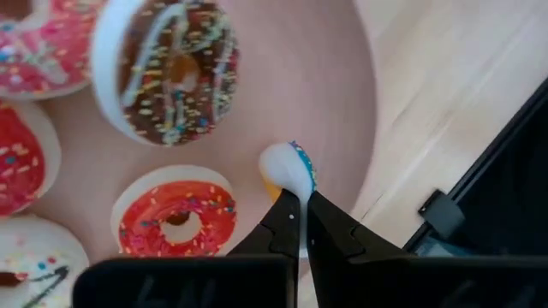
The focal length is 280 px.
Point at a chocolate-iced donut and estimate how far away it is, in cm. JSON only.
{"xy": [160, 30], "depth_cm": 7.1}
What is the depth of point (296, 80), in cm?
12.5
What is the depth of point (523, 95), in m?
0.204
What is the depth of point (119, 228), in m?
0.098
